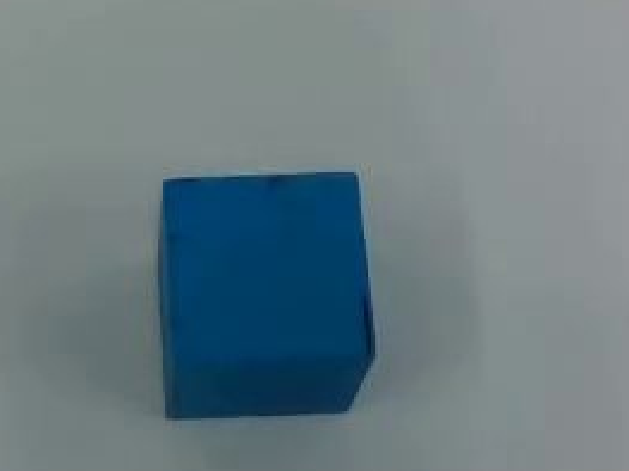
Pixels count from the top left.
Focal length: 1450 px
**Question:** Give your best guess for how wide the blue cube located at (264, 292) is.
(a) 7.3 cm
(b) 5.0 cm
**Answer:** b

